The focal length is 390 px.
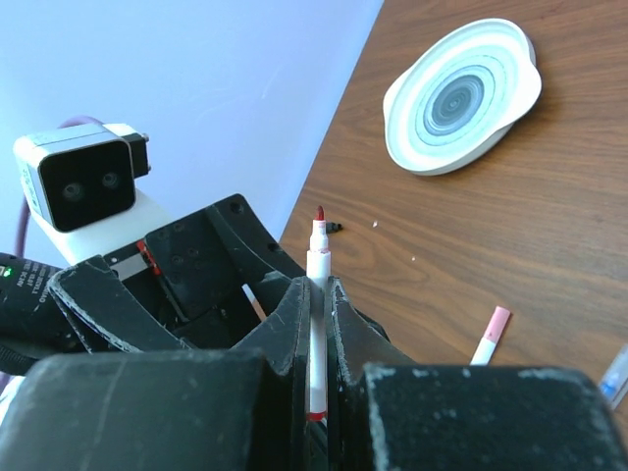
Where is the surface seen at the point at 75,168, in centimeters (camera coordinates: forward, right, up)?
(17.2, -11.1, 3.3)

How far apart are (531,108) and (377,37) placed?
14.37 inches

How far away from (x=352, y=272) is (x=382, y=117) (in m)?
0.236

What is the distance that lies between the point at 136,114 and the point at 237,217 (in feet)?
1.452

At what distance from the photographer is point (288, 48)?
2.107ft

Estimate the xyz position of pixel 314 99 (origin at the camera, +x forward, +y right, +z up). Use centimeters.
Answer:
(68.7, -1.3, 25.3)

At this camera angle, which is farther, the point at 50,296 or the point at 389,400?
the point at 50,296

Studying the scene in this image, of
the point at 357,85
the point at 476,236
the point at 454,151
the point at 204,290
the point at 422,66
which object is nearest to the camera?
the point at 204,290

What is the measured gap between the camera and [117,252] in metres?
0.184

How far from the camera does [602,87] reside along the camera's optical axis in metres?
0.328

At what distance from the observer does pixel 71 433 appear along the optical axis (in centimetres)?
3.0

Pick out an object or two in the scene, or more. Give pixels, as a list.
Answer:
- red nib (320, 214)

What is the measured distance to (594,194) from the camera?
0.307 m

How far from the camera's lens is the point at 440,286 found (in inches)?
15.57

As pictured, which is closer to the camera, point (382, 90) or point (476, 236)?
point (476, 236)

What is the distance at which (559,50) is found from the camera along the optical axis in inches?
14.65

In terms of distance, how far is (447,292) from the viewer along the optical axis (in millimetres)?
385

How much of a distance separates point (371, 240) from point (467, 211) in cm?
13.7
